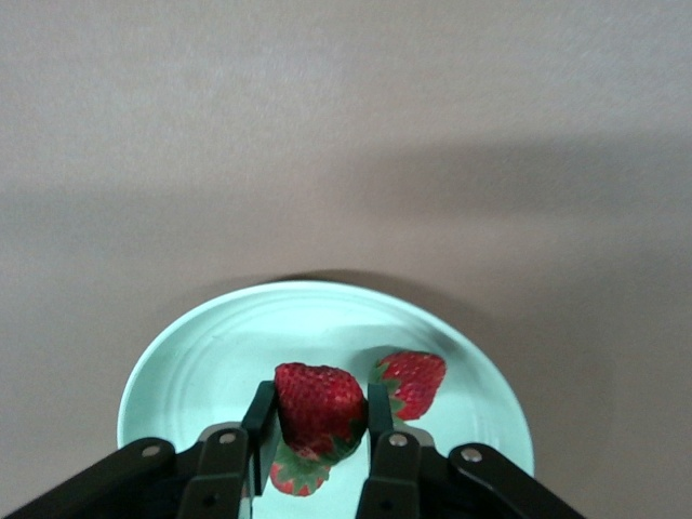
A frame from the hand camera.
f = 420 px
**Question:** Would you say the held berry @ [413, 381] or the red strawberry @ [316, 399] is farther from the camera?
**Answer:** held berry

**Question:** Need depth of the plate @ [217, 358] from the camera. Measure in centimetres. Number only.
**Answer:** 21.0

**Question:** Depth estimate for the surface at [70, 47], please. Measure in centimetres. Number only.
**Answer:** 17.5

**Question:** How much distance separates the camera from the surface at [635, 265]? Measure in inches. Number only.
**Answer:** 7.3

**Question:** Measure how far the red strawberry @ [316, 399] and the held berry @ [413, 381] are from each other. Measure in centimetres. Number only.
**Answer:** 5.7

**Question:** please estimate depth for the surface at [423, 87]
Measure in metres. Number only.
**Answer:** 0.169

